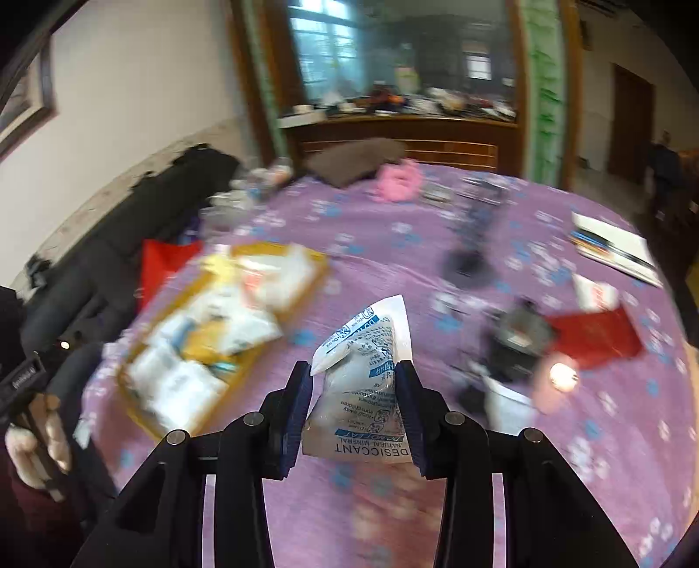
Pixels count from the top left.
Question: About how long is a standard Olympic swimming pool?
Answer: A standard Olympic swimming pool is 50 metres long.

Question: Which one is closer to the lens, pixel (187, 424) or the brown cushion at (354, 160), in this image?
Answer: Pixel (187, 424).

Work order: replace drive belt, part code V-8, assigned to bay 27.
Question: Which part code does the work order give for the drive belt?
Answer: The part code for the drive belt is V-8.

Question: How distant is the tray at (130, 393) from the brown cushion at (354, 160)?
Answer: 61.0 cm.

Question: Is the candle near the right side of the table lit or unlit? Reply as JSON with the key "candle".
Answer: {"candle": "lit"}

Question: Need depth of pixel (506, 193) from the camera.
Answer: 50.0 cm.

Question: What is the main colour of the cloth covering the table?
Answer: Light purple

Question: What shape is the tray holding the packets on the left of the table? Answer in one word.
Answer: Rectangular

Question: closer one? the tray at (130, 393) / pixel (236, 244)
Answer: The tray at (130, 393).

